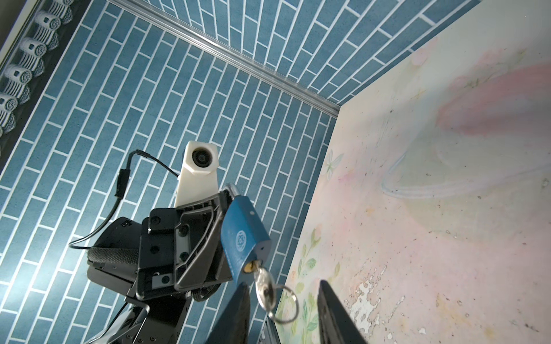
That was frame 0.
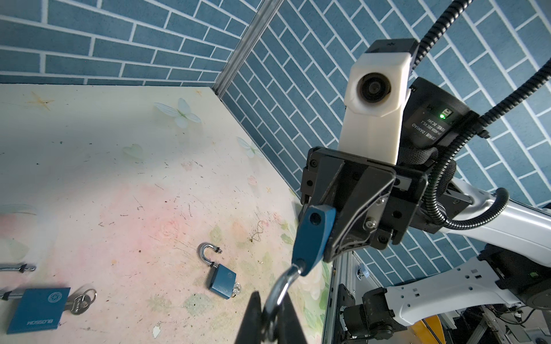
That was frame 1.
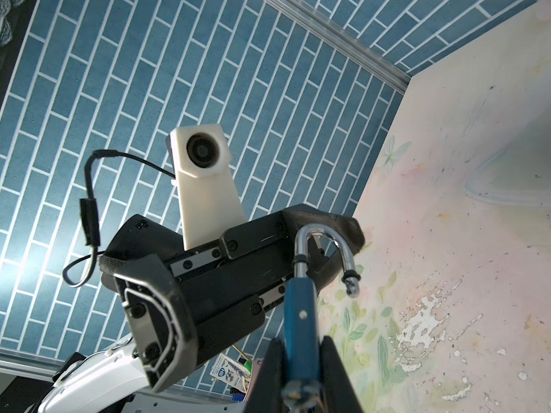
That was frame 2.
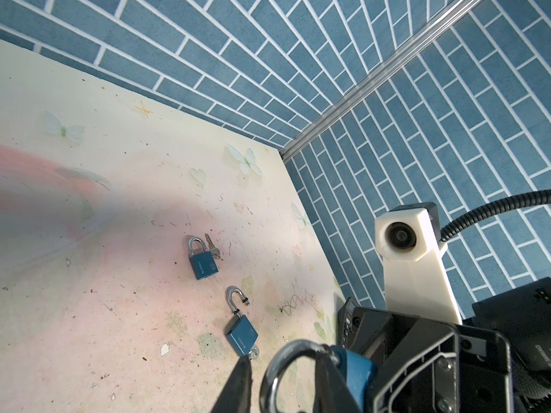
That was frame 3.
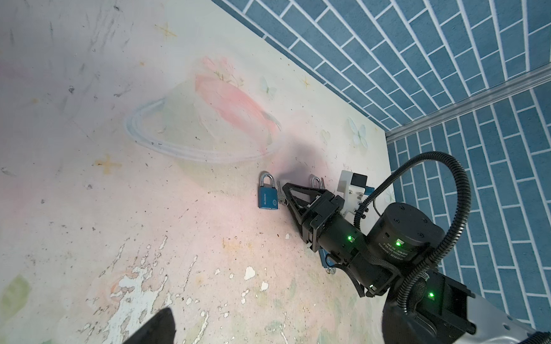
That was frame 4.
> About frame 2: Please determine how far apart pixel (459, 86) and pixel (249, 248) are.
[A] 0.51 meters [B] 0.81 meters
[A]
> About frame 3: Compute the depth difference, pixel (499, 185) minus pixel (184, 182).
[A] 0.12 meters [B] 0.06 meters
[A]
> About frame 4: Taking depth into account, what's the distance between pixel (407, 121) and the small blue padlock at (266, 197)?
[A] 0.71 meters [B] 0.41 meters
[A]
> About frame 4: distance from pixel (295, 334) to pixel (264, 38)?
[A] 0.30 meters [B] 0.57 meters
[B]
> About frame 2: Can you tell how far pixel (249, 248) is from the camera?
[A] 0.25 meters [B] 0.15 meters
[B]
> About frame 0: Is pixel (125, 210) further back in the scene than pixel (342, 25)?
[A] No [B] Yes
[B]
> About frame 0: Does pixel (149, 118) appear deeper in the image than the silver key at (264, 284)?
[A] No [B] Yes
[B]
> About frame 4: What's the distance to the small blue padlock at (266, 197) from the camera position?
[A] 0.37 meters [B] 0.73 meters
[A]
